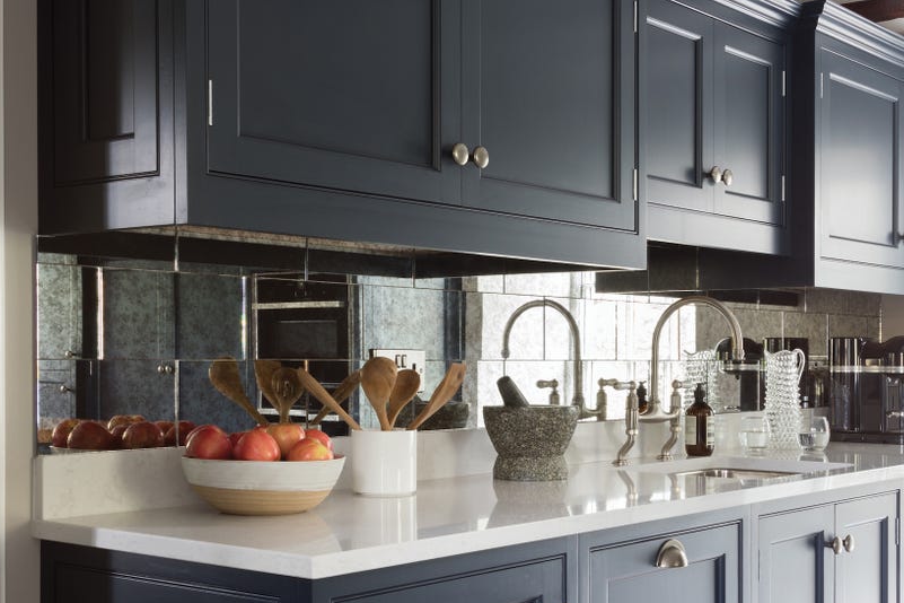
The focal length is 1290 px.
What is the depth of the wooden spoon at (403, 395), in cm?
253.1
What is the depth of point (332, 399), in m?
2.449
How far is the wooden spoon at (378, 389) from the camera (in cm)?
246.5
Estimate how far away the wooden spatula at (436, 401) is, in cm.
263.7
